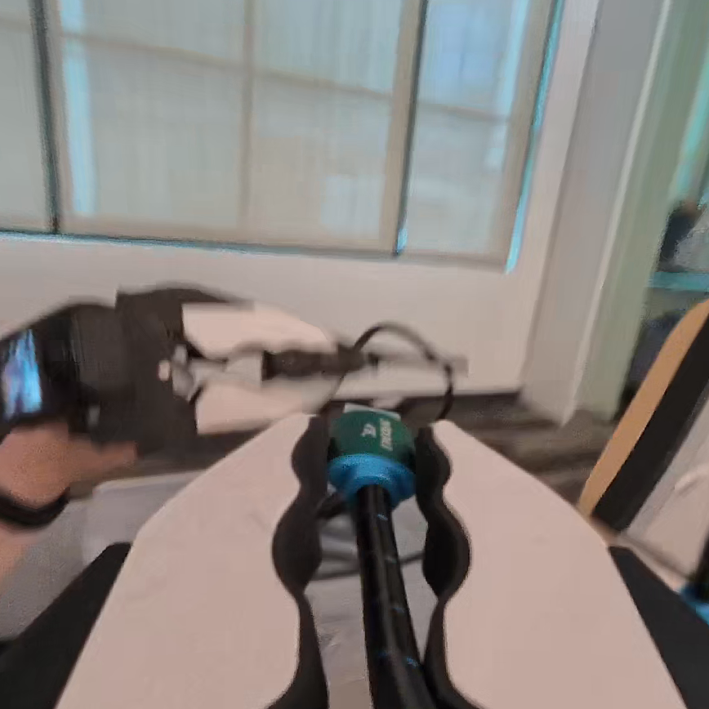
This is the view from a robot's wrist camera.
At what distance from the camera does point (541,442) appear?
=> 3.234 metres
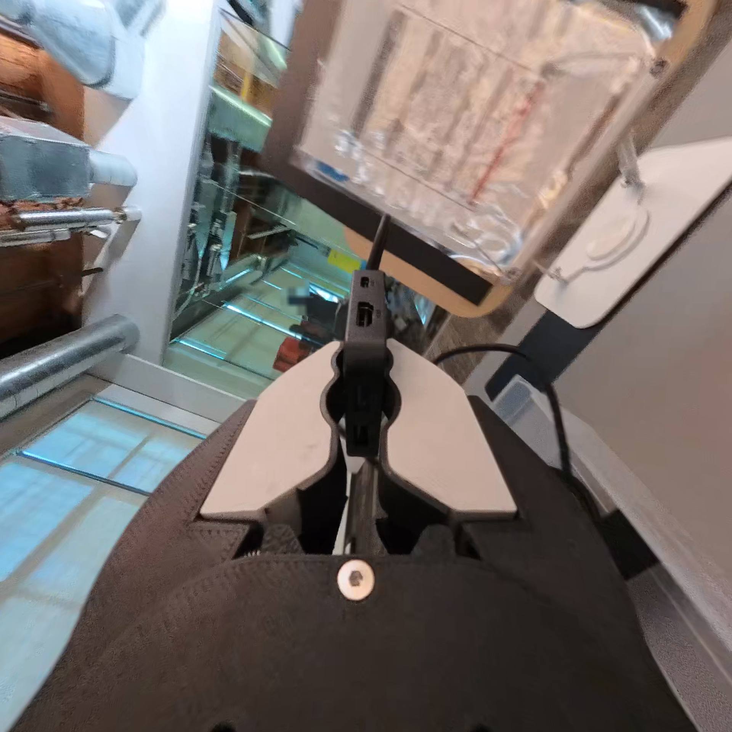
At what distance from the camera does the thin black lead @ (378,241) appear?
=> 0.150 metres
